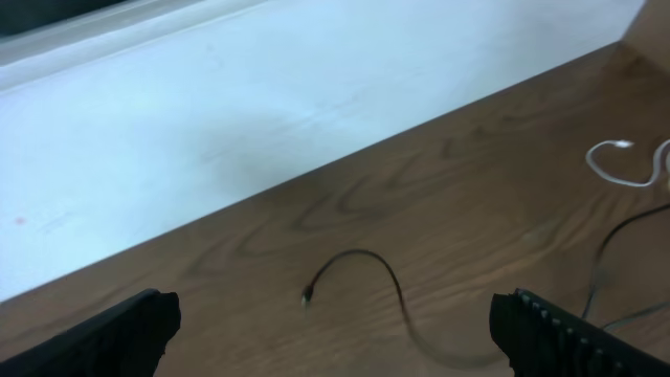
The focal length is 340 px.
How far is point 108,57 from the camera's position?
0.383 meters

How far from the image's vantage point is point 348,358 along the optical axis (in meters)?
0.512

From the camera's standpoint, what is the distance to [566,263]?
21.84 inches

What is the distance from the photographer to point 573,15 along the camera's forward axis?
673mm

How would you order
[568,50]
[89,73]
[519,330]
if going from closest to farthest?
[519,330] < [89,73] < [568,50]

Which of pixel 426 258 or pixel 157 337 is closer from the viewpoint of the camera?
pixel 157 337

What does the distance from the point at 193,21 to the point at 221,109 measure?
0.131 meters

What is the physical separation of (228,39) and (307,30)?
105 millimetres

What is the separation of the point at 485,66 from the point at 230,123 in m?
0.507

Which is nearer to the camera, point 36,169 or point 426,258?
point 36,169

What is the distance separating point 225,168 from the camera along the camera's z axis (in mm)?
592

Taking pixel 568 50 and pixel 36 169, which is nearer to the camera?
pixel 36 169

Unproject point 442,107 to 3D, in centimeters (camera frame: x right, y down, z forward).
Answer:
(22.3, -17.4, 72.4)

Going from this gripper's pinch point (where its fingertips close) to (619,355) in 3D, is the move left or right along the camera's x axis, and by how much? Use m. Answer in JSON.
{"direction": "right", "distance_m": 0.053}

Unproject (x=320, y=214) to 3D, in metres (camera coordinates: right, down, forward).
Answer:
(-0.031, 0.048, 0.649)

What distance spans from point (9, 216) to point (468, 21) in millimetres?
768

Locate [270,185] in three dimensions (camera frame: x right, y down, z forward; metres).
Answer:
(-0.134, -0.006, 0.685)

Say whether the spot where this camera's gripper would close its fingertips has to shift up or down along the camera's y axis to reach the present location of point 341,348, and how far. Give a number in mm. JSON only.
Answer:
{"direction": "down", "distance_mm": 211}

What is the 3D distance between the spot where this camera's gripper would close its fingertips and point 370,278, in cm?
49.6

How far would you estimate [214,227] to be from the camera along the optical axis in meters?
0.654

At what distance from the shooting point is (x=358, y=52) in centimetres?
52.2

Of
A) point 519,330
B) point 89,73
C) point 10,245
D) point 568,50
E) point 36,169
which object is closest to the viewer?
point 519,330

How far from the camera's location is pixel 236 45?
432 mm

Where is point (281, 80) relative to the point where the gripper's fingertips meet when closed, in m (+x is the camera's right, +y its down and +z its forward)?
(-0.082, -0.194, 0.406)

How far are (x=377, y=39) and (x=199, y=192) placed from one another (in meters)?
0.399

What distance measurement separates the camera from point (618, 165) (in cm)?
64.1

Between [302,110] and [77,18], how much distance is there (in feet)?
0.998
